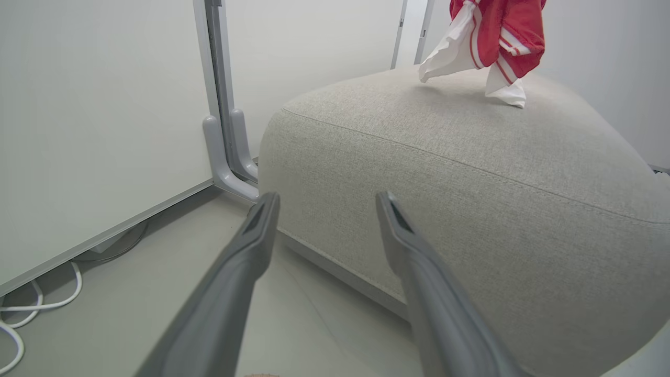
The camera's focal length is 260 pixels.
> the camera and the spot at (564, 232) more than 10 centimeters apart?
yes
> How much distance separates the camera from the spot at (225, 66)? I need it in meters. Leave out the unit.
0.597
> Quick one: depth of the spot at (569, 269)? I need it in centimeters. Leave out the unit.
23.3
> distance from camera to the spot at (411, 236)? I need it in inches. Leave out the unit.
2.9
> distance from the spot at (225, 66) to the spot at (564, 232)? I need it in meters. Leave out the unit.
0.676
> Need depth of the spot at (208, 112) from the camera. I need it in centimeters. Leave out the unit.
60.6
